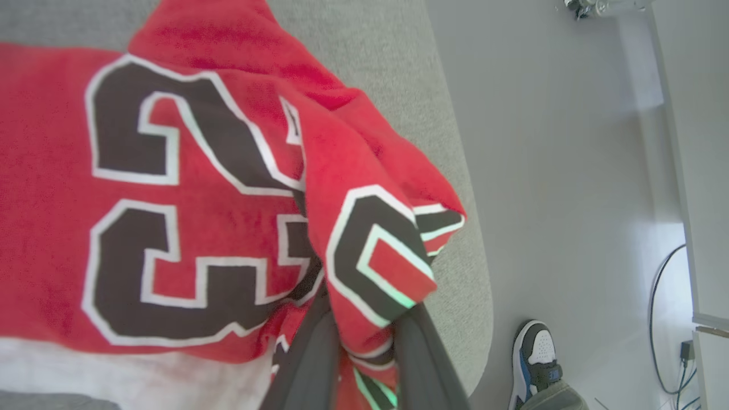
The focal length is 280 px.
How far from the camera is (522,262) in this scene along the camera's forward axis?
501mm

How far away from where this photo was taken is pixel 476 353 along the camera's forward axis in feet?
0.65

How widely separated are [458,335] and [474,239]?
2.58 inches

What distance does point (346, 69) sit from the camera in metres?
0.17

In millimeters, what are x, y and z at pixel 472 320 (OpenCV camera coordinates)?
(76, 79, 193)

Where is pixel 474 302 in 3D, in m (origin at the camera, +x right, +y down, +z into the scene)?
(0.077, 0.067, 0.193)

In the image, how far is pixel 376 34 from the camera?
0.18 m

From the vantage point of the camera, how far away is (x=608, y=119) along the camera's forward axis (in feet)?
1.66

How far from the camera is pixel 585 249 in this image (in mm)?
508

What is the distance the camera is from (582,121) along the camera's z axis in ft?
1.61

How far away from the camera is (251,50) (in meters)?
0.11

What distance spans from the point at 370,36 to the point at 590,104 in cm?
52.4

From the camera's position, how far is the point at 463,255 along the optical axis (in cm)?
18.9

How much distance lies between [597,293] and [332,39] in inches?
25.04

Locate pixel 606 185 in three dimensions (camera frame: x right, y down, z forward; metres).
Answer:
(0.456, -0.039, 0.512)
